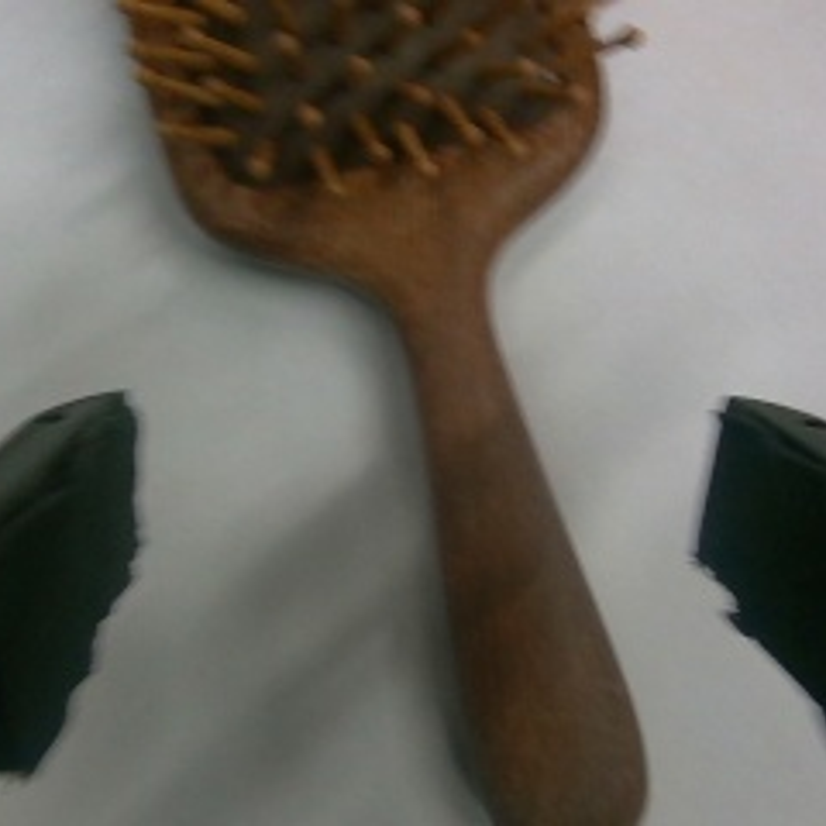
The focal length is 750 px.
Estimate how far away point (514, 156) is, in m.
0.135
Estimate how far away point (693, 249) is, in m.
0.152
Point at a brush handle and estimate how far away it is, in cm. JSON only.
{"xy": [542, 683], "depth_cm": 12.4}
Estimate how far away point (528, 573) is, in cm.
12.7
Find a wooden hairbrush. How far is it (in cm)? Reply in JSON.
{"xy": [380, 125], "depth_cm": 12.9}
